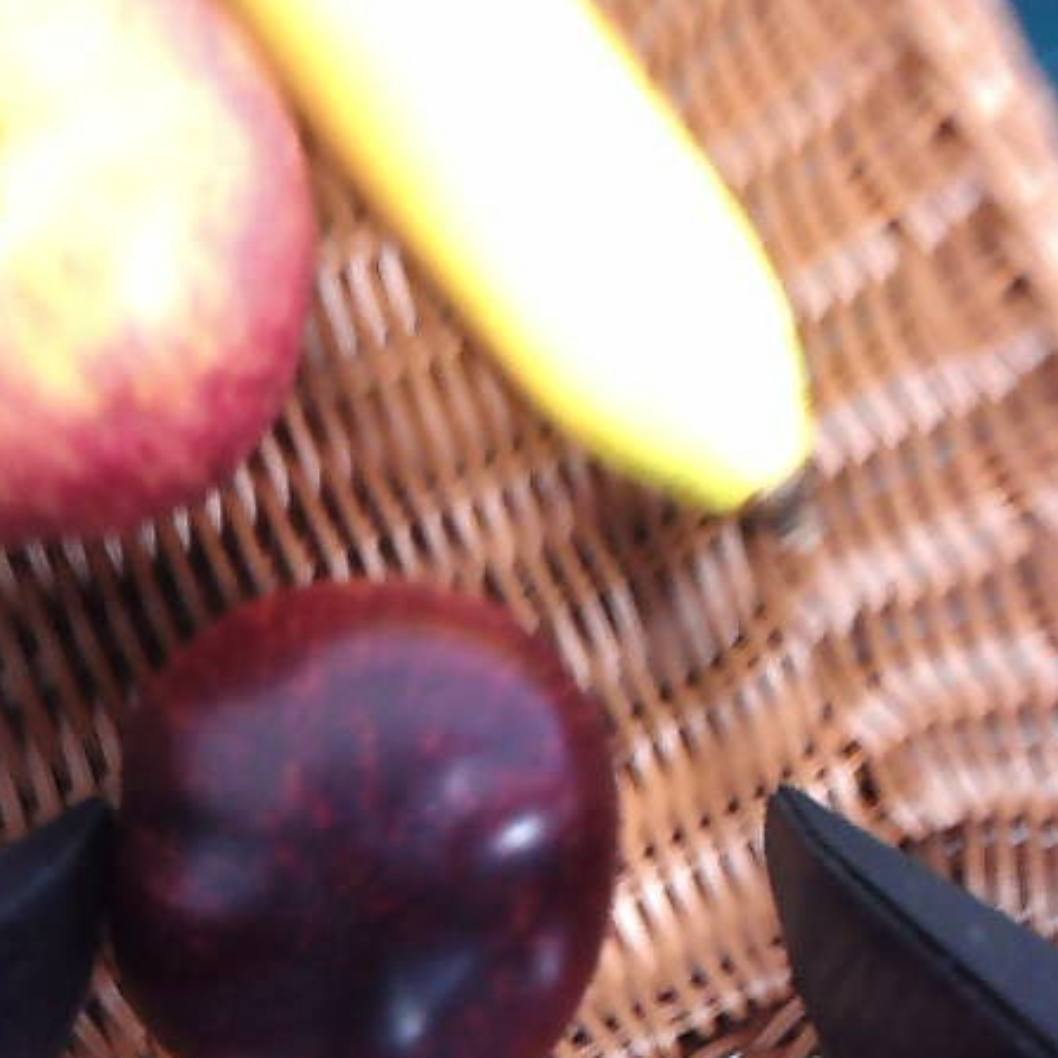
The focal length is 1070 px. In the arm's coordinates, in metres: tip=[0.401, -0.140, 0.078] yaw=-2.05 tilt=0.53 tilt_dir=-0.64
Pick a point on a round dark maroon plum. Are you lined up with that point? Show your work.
Round dark maroon plum: at (365, 841)
Going straight down, the gripper lands at: (452, 823)
Gap right in the image ≈ -0.011 m
Gap up in the image ≈ 0.000 m
Image right, in the arm's axes = (cos(yaw), sin(yaw)) = (cos(-2.05), sin(-2.05)) = (-0.461, -0.887)
Image up, in the arm's axes = (-sin(yaw), cos(yaw)) = (0.887, -0.461)
Move = gap right · image right + gap up · image up = -0.011 · (-0.461, -0.887) + 0.000 · (0.887, -0.461) = (0.005, 0.010) m
Goal = tip + move = (0.401, -0.140) + (0.005, 0.010) = (0.406, -0.130) m
Length of the move = √(0.005² + 0.010²) = 0.011 m
Lined up (within 0.02 m)? 0.011 < 0.02, so yes
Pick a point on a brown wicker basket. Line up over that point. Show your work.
Brown wicker basket: at (955, 659)
Going straight down, the gripper lands at: (452, 823)
Gap right in the image ≈ 0.073 m
Gap up in the image ≈ 0.021 m
Image right, in the arm's axes = (cos(yaw), sin(yaw)) = (cos(-2.05), sin(-2.05)) = (-0.461, -0.887)
Image up, in the arm's axes = (-sin(yaw), cos(yaw)) = (0.887, -0.461)
Move = gap right · image right + gap up · image up = 0.073 · (-0.461, -0.887) + 0.021 · (0.887, -0.461) = (-0.015, -0.074) m
Goal = tip + move = (0.401, -0.140) + (-0.015, -0.074) = (0.386, -0.214) m
Length of the move = √((-0.015)² + (-0.074)²) = 0.076 m
Lined up to begin with (within 0.02 m)? 0.076 ≥ 0.02, so no
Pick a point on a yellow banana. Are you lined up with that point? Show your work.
Yellow banana: at (502, 126)
Going straight down, the gripper lands at: (452, 823)
Gap right in the image ≈ 0.005 m
Gap up in the image ≈ 0.085 m
Image right, in the arm's axes = (cos(yaw), sin(yaw)) = (cos(-2.05), sin(-2.05)) = (-0.461, -0.887)
Image up, in the arm's axes = (-sin(yaw), cos(yaw)) = (0.887, -0.461)
Move = gap right · image right + gap up · image up = 0.005 · (-0.461, -0.887) + 0.085 · (0.887, -0.461) = (0.073, -0.044) m
Goal = tip + move = (0.401, -0.140) + (0.073, -0.044) = (0.474, -0.184) m
Length of the move = √(0.073² + (-0.044)²) = 0.085 m
Lined up (within 0.02 m)? 0.085 ≥ 0.02, so no
